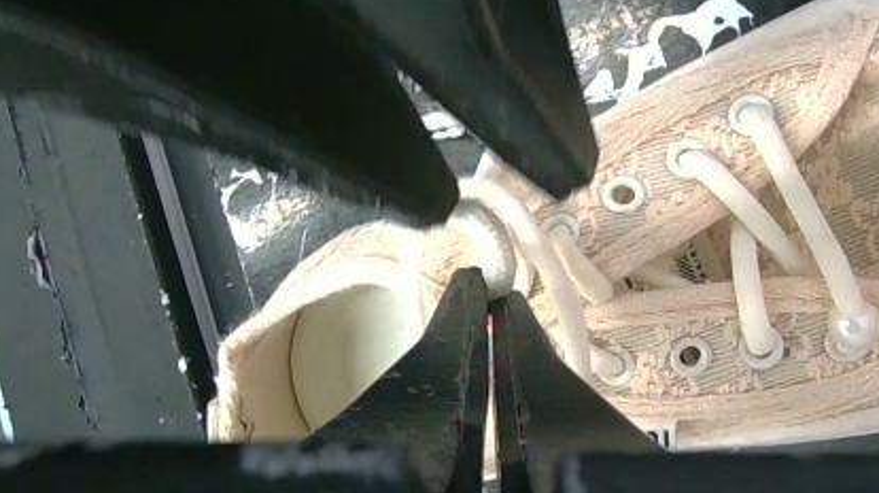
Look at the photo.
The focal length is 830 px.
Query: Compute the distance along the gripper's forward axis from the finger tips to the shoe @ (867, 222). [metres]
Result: approx. 0.029 m
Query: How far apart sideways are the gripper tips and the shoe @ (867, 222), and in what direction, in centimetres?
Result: 8.1 cm to the right
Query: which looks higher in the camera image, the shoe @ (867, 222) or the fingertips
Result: the shoe @ (867, 222)
